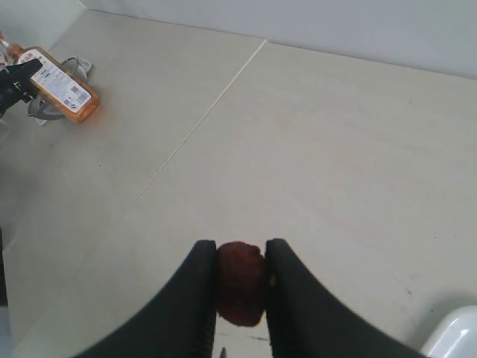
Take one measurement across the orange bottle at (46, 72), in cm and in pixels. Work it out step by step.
Actual span ≈ 8.1 cm
Edges: (35, 86), (56, 61)
Span in pixels = √((56 - 35)² + (86 - 61)²) = 33 px
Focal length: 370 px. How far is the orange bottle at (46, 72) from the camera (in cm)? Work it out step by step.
Depth = focal length × actual span / span in pixels = 370 × 8.1 / 33 = 90.8 cm
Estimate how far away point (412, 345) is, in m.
0.30
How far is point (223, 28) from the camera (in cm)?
79.0
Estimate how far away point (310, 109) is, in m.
0.52
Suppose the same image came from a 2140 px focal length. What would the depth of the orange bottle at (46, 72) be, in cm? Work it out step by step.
Depth = focal length × actual span / span in pixels = 2140 × 8.1 / 33 = 525.3 cm
